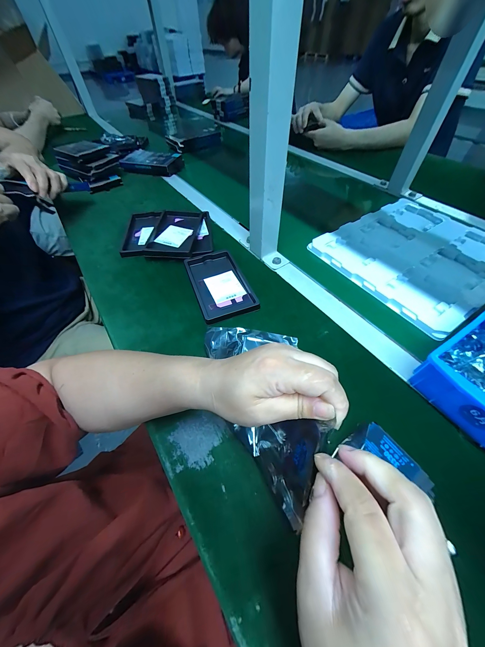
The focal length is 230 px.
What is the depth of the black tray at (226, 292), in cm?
40.5
